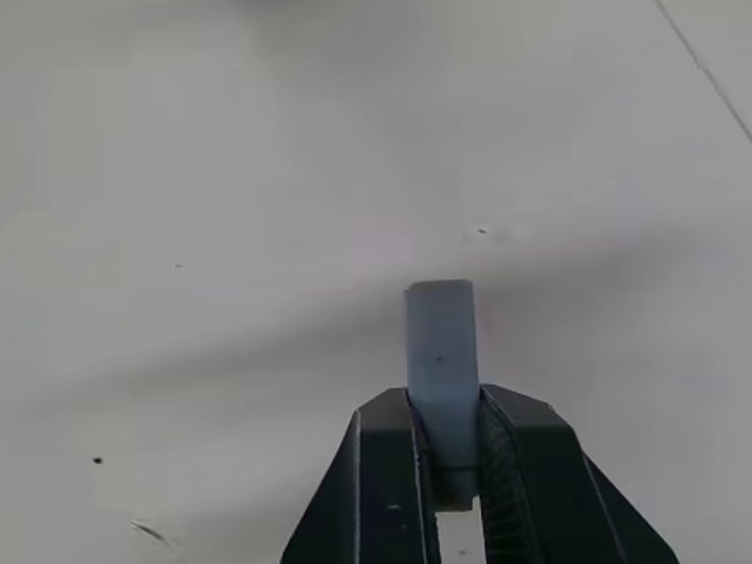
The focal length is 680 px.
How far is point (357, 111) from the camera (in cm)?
21.4
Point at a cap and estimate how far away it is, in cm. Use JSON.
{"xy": [444, 364], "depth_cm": 9.3}
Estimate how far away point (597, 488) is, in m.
0.069
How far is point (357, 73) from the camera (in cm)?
22.1
